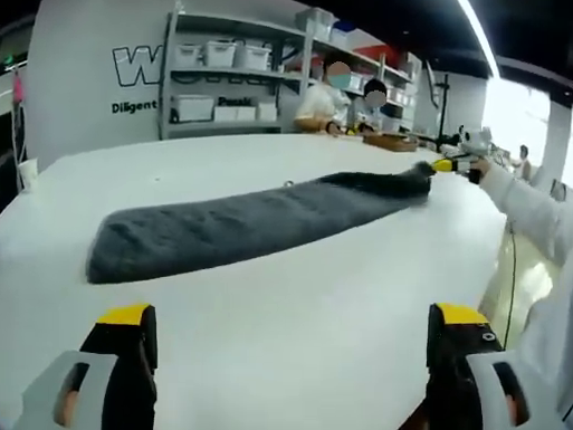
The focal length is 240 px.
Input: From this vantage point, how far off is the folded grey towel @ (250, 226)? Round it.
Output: 34 centimeters
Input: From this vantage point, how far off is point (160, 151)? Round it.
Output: 78 centimeters
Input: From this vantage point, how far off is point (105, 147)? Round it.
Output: 197 centimeters
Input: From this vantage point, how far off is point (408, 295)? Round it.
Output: 24 centimeters
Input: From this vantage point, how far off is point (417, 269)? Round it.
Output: 28 centimeters
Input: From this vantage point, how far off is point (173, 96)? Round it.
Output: 202 centimeters
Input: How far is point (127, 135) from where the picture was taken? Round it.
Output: 209 centimeters
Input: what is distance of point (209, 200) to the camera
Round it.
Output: 41 centimeters
